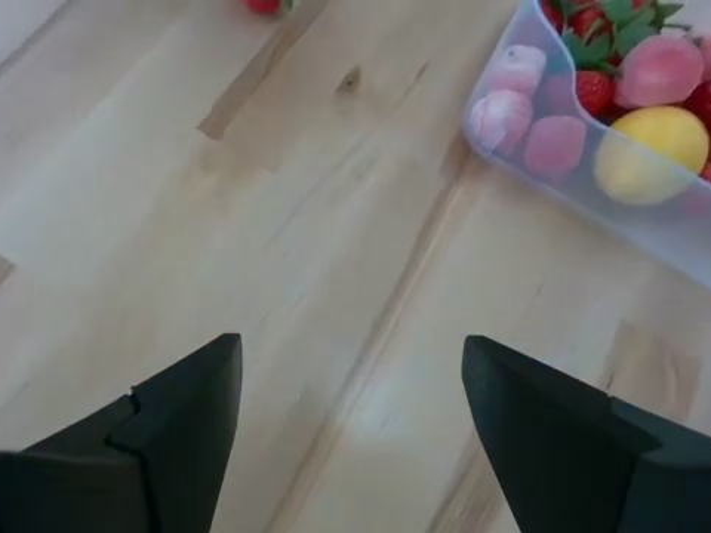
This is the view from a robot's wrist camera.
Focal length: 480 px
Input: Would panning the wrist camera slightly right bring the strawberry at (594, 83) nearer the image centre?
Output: yes
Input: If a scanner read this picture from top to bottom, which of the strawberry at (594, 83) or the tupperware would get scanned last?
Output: the tupperware
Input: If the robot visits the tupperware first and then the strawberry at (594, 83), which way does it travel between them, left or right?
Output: left
